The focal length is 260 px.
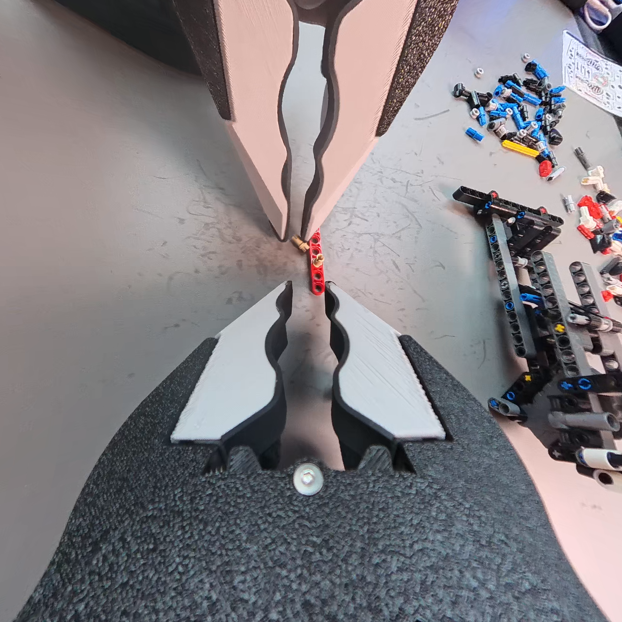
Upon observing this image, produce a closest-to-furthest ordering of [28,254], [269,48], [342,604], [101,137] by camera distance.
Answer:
[342,604], [269,48], [28,254], [101,137]

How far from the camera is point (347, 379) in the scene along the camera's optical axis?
0.078 meters

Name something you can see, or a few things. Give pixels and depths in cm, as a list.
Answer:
- grey table [100,236]: 13.7 cm

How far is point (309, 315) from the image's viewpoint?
15.6 centimetres

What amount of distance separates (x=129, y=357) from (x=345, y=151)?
140 millimetres

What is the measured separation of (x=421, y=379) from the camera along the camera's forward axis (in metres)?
0.079

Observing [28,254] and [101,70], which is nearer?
[28,254]

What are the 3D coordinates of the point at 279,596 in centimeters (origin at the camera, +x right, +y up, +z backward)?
(-0.5, -4.2, -3.8)

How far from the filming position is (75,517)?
5.0 centimetres

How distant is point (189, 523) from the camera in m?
0.045

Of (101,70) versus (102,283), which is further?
(101,70)

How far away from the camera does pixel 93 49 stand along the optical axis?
0.532ft

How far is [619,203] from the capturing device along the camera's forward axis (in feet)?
0.837

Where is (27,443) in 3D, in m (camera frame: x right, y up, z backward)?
(-0.120, -0.056, -0.110)

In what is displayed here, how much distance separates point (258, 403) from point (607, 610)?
0.855ft

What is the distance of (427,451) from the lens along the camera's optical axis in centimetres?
6.0

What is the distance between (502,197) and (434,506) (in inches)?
10.39

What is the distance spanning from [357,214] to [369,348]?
0.406ft
